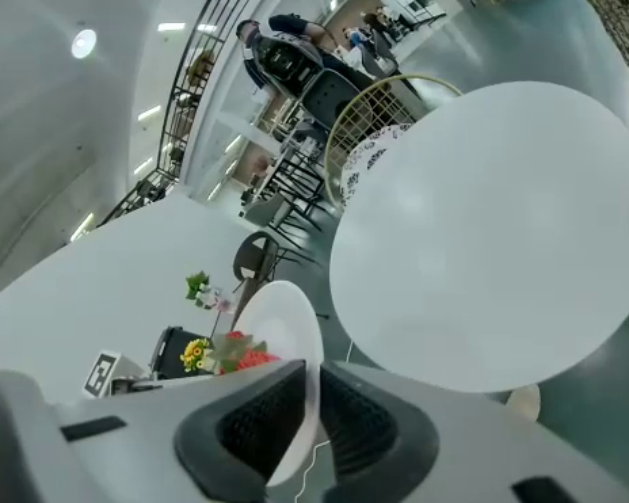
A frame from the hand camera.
| camera range to the spot at pixel (209, 107) | 12.5 feet |
| camera range to the table at (492, 233) | 0.6 feet |
| camera range to the plate at (285, 331) | 0.5 feet |
| camera range to the spot at pixel (244, 260) | 6.9 feet |
| camera range to the spot at pixel (204, 220) | 11.0 feet |
| camera range to the spot at pixel (216, 293) | 3.7 feet |
| camera-to-spot at pixel (289, 122) distance | 14.2 feet |
